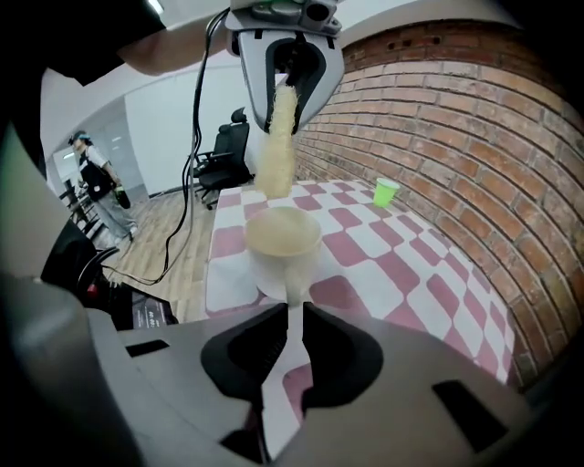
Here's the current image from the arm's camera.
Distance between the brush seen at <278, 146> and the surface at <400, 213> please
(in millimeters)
My estimate is 464 millimeters.
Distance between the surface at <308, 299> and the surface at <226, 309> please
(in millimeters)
My estimate is 112 millimeters.
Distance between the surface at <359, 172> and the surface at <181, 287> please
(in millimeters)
My estimate is 1565 millimeters.
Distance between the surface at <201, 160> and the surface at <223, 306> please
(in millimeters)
My estimate is 2236 millimeters.
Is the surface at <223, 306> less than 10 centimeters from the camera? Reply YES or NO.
NO.
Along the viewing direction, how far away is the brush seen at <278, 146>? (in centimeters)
It's 9.2 centimeters away.
